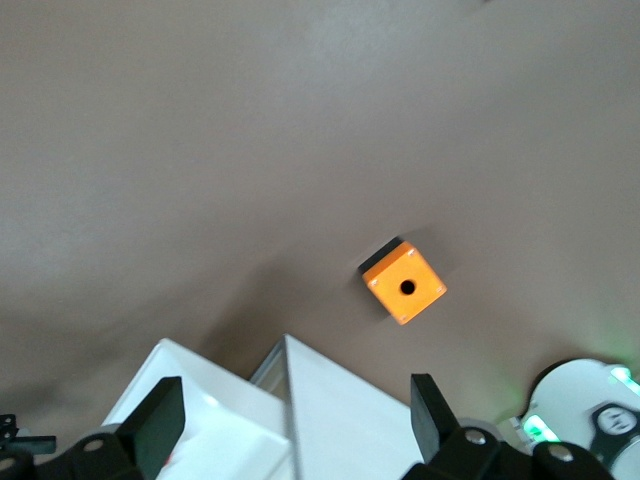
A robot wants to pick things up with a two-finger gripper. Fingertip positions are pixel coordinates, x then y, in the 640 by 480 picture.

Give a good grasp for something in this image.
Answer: [[373, 299], [426, 257]]

